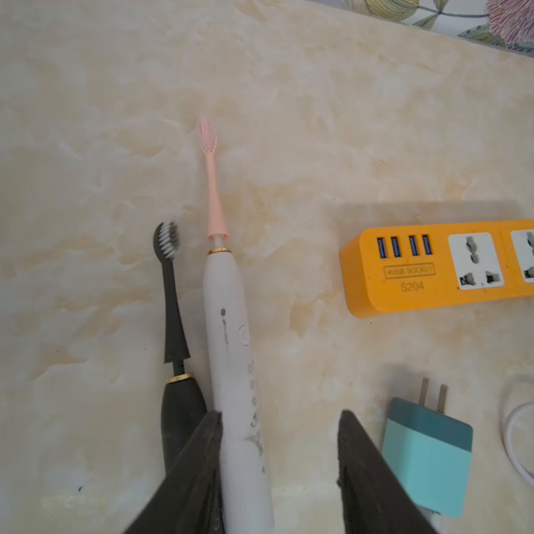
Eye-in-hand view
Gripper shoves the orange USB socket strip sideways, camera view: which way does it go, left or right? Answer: Right.
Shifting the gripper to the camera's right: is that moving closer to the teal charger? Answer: Yes.
